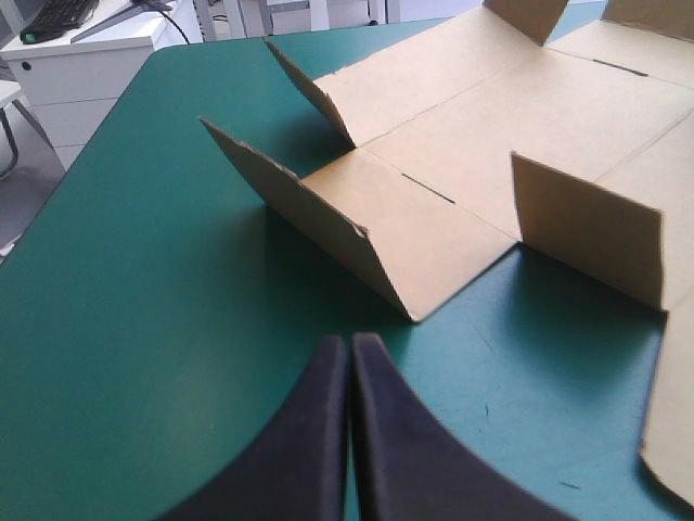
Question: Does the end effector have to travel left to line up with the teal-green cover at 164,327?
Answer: Yep.

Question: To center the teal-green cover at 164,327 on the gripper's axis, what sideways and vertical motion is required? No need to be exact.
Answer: Left 0.12 m, then down 0.11 m.

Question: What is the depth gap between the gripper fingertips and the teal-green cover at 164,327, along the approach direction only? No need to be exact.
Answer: 0.21 m.

